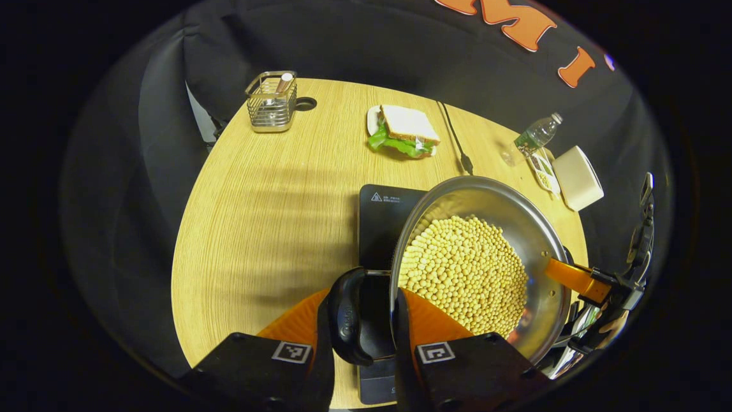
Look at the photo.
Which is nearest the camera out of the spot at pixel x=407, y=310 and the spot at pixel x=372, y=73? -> The spot at pixel x=407, y=310 is nearer.
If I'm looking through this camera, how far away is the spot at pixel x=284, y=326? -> That's 8.2 cm.
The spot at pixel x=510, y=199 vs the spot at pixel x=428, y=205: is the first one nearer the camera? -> No
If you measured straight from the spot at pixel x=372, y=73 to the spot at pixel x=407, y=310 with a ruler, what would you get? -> Straight line: 54.0 cm.
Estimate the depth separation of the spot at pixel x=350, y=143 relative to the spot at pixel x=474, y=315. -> Approximately 15.8 cm.
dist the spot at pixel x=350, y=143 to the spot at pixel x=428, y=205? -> 21.4 cm or so.
